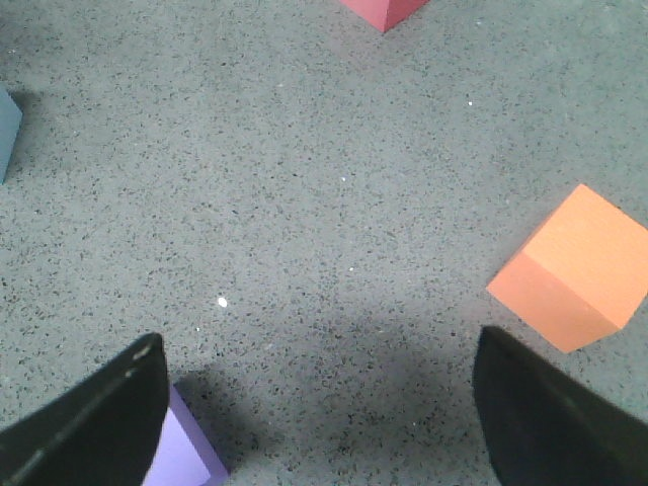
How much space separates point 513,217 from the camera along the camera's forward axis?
0.34 meters

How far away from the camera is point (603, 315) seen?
25.2cm

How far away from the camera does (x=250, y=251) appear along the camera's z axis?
32.4 centimetres

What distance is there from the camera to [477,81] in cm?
39.5

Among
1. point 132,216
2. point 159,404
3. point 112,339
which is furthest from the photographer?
point 132,216

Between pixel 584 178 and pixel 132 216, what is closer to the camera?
pixel 132 216

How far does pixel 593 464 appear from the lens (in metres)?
0.07

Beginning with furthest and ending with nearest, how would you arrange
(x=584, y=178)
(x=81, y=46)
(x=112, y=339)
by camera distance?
(x=81, y=46)
(x=584, y=178)
(x=112, y=339)

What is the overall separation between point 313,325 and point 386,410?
0.210 ft

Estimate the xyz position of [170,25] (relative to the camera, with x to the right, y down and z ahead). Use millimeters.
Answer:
(-121, -166, 406)

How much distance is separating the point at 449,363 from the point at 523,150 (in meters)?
0.17

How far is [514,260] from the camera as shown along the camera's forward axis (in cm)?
27.6

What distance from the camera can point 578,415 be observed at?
0.08m

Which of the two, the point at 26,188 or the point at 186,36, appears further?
the point at 186,36

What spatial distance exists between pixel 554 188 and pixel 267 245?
20.6 centimetres

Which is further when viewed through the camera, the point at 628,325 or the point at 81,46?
the point at 81,46

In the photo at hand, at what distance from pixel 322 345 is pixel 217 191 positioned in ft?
0.42

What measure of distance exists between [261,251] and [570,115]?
25.8 centimetres

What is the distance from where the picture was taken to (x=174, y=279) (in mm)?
313

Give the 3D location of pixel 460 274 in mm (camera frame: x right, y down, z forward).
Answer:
(90, 28, 324)

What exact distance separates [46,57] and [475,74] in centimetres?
33.4

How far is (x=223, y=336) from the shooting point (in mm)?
300

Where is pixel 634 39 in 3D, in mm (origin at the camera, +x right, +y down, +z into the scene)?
(265, -161, 423)
